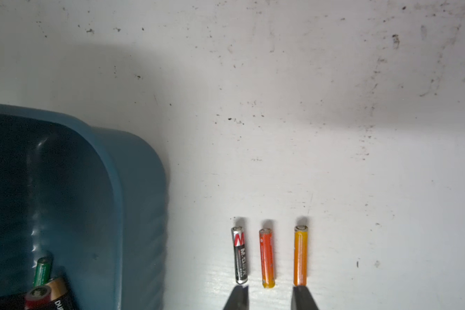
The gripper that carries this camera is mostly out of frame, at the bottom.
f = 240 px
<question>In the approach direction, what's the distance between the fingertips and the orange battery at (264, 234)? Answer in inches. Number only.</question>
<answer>3.1</answer>
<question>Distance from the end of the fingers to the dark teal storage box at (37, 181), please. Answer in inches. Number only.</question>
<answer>9.9</answer>
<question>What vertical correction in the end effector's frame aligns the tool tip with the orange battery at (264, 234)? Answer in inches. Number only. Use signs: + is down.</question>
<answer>1.5</answer>
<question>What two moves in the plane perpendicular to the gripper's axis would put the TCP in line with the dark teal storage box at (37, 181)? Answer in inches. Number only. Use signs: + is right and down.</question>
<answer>[-8.4, 1.0]</answer>
